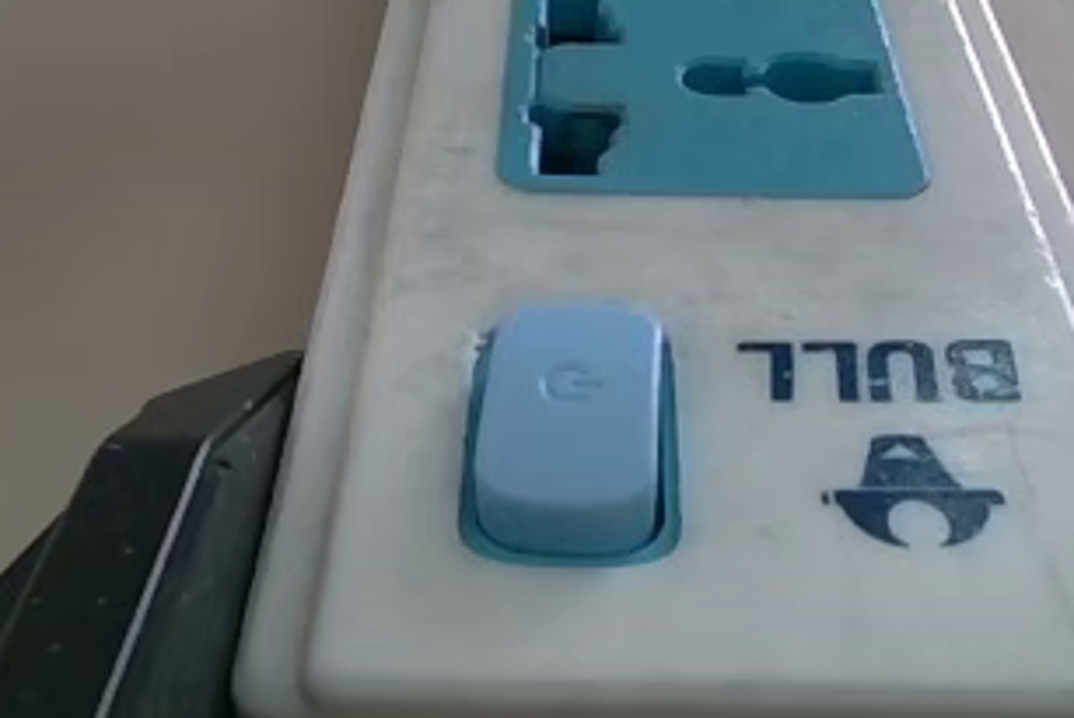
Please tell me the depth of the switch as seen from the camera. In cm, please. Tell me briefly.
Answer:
8.0 centimeters from the camera.
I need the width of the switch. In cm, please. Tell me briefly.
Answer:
Roughly 1.1 centimeters.
